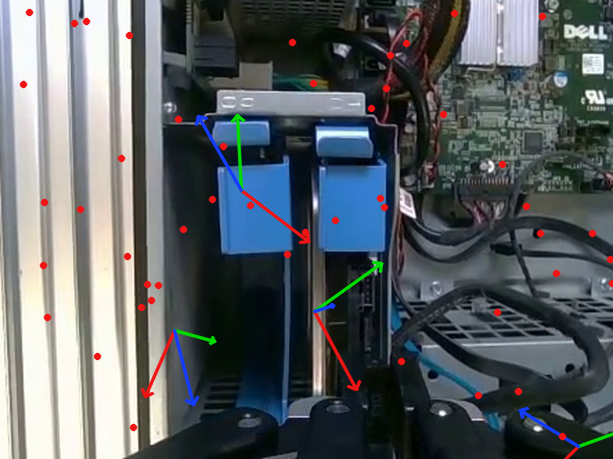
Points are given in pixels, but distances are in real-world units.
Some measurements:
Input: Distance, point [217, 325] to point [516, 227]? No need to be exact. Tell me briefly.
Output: Straight-line distance, point [217, 325] to point [516, 227]: 17 centimeters.
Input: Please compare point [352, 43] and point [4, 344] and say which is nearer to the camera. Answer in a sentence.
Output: For point [352, 43] versus point [4, 344], closer to the camera is point [352, 43].
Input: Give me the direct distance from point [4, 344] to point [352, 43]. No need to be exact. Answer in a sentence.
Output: distance from point [4, 344] to point [352, 43] is roughly 25 centimeters
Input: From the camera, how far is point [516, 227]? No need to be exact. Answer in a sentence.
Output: From the viewpoint of this photo, point [516, 227] is 30 centimeters away.
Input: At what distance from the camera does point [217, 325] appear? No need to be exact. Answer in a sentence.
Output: Seen from the camera, point [217, 325] lies at a depth of 29 centimeters.
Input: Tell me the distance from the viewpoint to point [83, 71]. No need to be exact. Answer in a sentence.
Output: Point [83, 71] has a depth from the camera of 31 centimeters.
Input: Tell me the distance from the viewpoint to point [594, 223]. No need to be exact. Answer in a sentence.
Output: Point [594, 223] appears at a camera distance of 32 centimeters.
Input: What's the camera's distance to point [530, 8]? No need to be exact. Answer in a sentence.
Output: Point [530, 8] appears at a camera distance of 29 centimeters.
